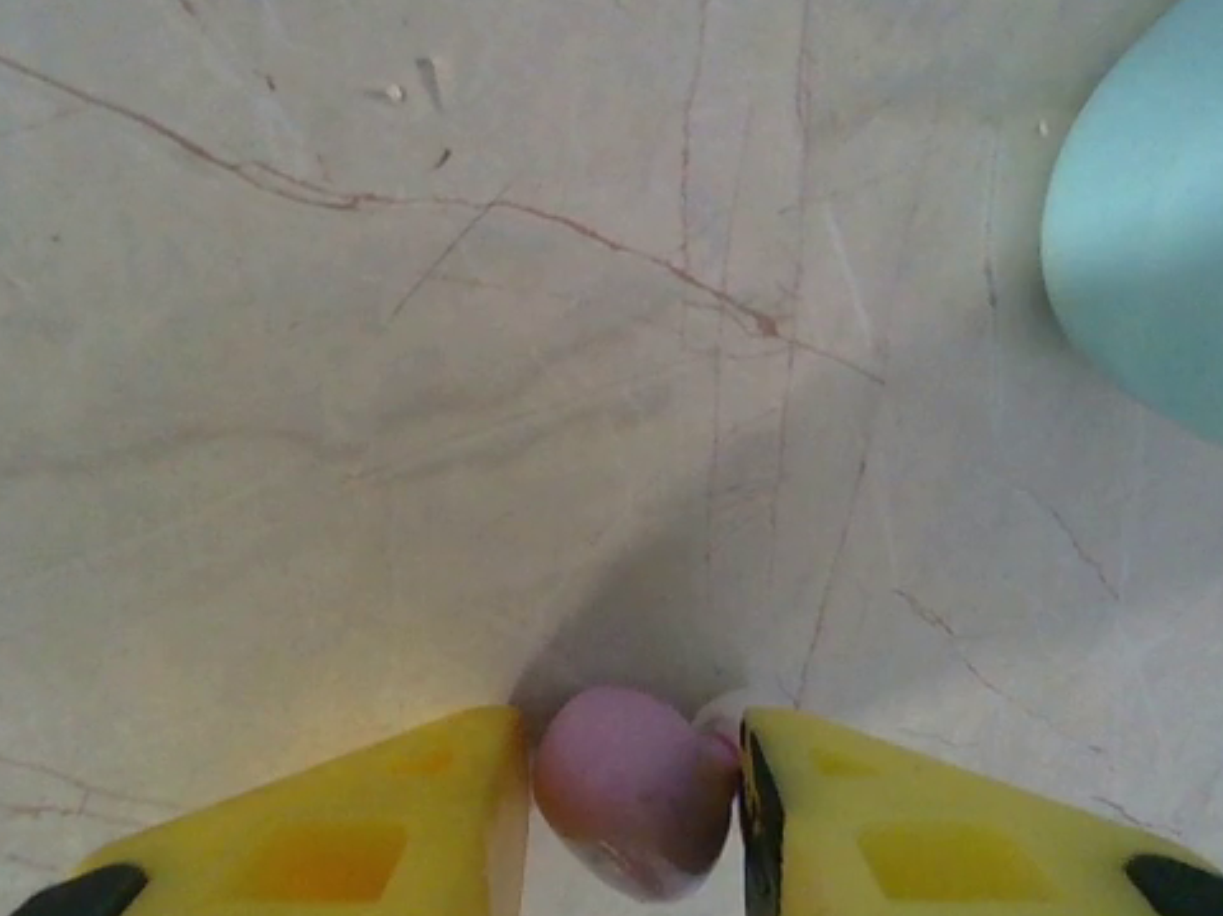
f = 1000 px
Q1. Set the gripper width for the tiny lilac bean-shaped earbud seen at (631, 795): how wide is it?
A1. Roughly 1.8 centimeters.

